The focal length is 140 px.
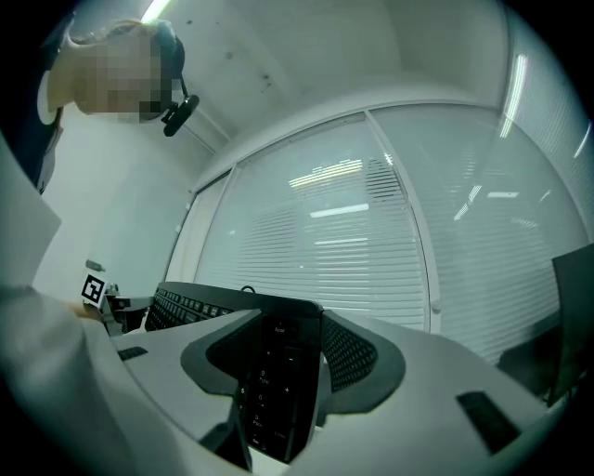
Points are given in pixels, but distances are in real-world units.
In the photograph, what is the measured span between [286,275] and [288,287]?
5.1 cm

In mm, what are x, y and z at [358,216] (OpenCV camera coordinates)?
(247, -102, 522)

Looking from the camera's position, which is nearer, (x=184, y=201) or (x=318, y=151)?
(x=318, y=151)

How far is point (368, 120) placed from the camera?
0.69 m

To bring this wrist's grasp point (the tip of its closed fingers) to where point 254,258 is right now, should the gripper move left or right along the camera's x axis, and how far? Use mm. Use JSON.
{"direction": "left", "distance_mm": 200}

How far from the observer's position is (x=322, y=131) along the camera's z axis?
2.911 ft

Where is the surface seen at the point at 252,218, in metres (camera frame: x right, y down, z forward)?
(-0.261, -0.146, 0.829)

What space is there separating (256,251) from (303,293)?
1.103ft

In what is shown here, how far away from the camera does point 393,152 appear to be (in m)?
0.52

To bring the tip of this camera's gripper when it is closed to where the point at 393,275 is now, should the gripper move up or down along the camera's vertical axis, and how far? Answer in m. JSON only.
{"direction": "down", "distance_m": 0.053}

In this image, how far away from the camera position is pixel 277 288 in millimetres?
566

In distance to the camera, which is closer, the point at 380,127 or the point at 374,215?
the point at 374,215

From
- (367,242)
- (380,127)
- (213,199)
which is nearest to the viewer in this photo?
(367,242)

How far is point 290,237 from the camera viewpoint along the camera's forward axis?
2.102ft

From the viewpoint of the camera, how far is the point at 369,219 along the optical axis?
495mm

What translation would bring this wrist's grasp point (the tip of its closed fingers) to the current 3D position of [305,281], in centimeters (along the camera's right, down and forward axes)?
(4.5, 9.6, 41.7)

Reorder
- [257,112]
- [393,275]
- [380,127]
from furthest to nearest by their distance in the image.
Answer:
[257,112] > [380,127] > [393,275]

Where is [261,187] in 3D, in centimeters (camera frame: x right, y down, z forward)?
(-24.0, -37.9, 92.3)

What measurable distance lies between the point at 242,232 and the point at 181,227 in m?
1.43

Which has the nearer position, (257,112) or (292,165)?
(292,165)

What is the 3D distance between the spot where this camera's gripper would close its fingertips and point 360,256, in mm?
426

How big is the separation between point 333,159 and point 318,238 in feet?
1.60

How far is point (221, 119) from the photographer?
1.67 m

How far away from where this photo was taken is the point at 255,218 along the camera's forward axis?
81.2 cm

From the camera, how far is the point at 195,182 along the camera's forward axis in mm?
1785

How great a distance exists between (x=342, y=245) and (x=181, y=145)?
2.66 meters

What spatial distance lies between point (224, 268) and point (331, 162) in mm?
868
